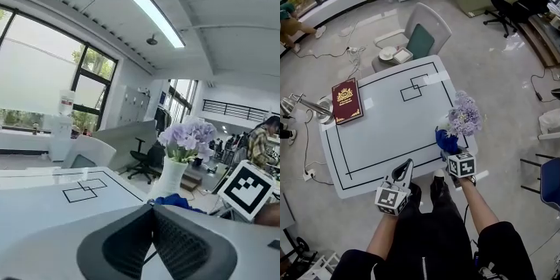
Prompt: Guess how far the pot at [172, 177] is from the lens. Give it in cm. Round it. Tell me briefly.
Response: About 29 cm from the camera.

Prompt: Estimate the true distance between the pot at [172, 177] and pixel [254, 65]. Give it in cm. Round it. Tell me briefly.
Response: Approximately 330 cm.

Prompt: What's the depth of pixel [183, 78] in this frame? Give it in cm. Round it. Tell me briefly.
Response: Around 325 cm.

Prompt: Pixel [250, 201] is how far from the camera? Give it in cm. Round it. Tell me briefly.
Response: Approximately 14 cm.

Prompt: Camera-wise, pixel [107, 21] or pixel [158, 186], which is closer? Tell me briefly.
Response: Pretty sure it's pixel [158, 186].

